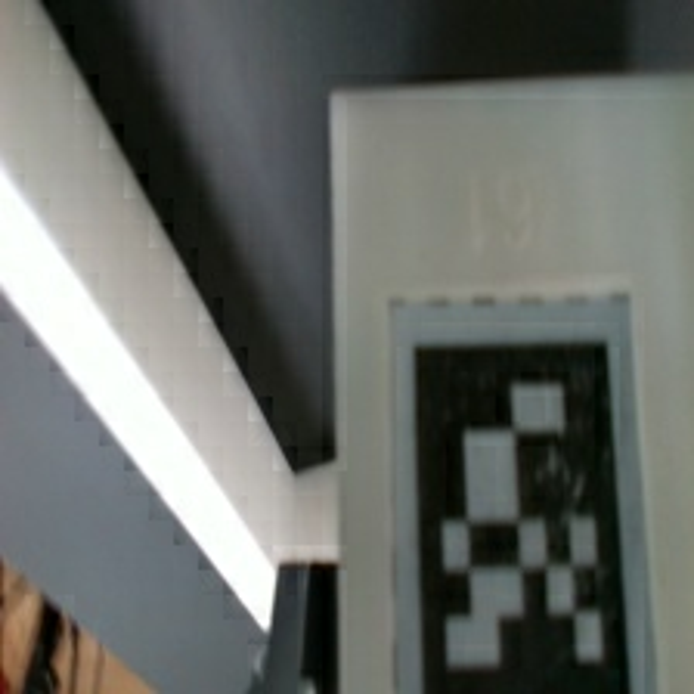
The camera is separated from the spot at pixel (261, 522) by 186 mm.
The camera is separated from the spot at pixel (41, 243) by 115 mm.
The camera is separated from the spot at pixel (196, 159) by 142 mm.
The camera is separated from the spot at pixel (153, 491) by 226 mm.
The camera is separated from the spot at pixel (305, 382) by 188 mm.
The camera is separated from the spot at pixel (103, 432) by 205 mm.
